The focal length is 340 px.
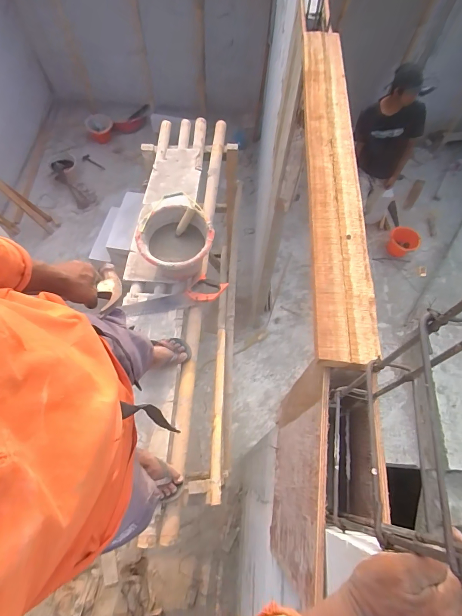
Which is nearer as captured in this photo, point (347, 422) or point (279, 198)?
point (347, 422)

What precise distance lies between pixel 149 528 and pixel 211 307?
1667 millimetres

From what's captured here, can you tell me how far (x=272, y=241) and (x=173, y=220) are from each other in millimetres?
649

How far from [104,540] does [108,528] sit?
1.2 cm

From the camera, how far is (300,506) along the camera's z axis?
643 mm

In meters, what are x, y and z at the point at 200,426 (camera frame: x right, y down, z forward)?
(-0.230, 0.900, 2.604)

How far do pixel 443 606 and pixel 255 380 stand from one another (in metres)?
2.501

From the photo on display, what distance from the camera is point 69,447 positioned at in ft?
0.831

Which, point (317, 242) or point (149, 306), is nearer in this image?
point (317, 242)

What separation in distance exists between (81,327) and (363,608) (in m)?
0.382

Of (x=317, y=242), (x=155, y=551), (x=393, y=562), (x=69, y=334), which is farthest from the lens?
(x=155, y=551)

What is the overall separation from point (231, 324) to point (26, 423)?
69.07 inches

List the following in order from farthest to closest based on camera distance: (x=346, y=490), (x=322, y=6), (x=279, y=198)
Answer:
1. (x=279, y=198)
2. (x=322, y=6)
3. (x=346, y=490)

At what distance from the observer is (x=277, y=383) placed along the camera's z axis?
2.761 m

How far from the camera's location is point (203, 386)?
107.49 inches

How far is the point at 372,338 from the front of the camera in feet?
2.005

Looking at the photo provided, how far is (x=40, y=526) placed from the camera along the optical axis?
0.188 metres

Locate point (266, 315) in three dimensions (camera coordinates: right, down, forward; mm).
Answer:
(304, 61, 2944)

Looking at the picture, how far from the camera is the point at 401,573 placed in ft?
0.971

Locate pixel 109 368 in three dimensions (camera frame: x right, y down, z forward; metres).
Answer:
(-0.135, 0.067, 0.382)

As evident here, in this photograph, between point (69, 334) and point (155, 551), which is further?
point (155, 551)

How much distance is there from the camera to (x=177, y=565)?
7.075ft

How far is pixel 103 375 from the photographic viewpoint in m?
0.372
